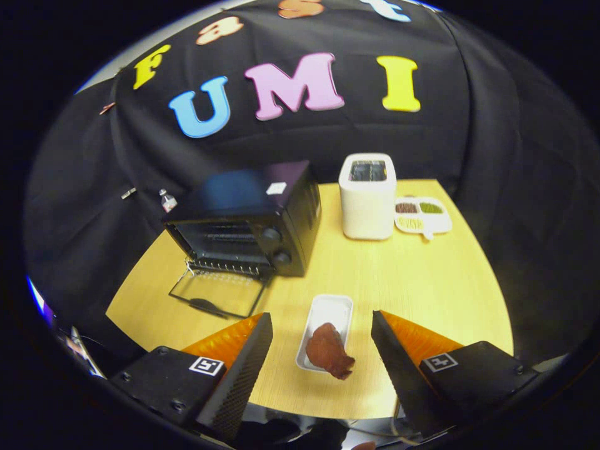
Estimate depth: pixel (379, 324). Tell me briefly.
Pixel (379, 324) sits 116 millimetres from the camera.
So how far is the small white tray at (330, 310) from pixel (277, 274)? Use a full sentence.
The actual distance between the small white tray at (330, 310) and pixel (277, 274) is close to 156 millimetres.
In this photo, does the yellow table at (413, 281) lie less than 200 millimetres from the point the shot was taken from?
No
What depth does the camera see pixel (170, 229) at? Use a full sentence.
Seen from the camera, pixel (170, 229) lies at a depth of 447 millimetres.
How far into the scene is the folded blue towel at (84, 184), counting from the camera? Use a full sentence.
I don't see any folded blue towel in this image.
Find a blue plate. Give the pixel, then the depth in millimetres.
I don't see a blue plate.
